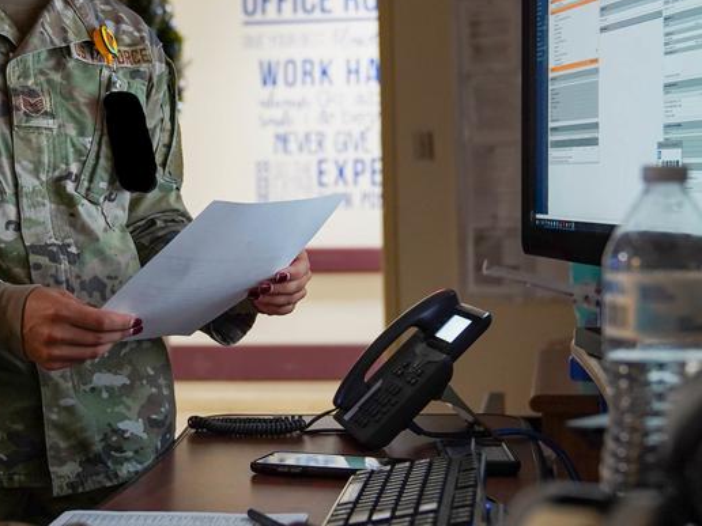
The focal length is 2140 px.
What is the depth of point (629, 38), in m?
2.178
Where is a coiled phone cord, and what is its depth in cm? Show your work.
Position in the image: (253, 424)
Endpoints: (187, 426), (335, 412)
Size in the image = √((335 - 187)² + (426 - 412)²) = 149 px
Actual size ≈ 17.5 cm
Depth = focal length × actual size / size in the image = 2140 × 17.5 / 149 = 251.3 cm
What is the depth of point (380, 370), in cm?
247.4
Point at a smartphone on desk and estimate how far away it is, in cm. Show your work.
Position in the image: (314, 464)
Endpoints: (251, 464), (387, 462)
Size in the image = √((387 - 251)² + (464 - 462)²) = 136 px
Actual size ≈ 14.3 cm
Depth = focal length × actual size / size in the image = 2140 × 14.3 / 136 = 225.0 cm
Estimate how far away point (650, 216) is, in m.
1.789
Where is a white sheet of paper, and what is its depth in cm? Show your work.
Position in the image: (219, 263)
Endpoints: (110, 309), (339, 195)
Size in the image = √((339 - 110)² + (309 - 195)²) = 256 px
Actual size ≈ 27.3 cm
Depth = focal length × actual size / size in the image = 2140 × 27.3 / 256 = 228.2 cm
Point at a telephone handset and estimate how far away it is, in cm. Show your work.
Position in the image: (407, 367)
Endpoints: (348, 432), (465, 305)
Size in the image = √((465 - 348)² + (432 - 305)²) = 173 px
Actual size ≈ 19.7 cm
Depth = focal length × actual size / size in the image = 2140 × 19.7 / 173 = 243.7 cm
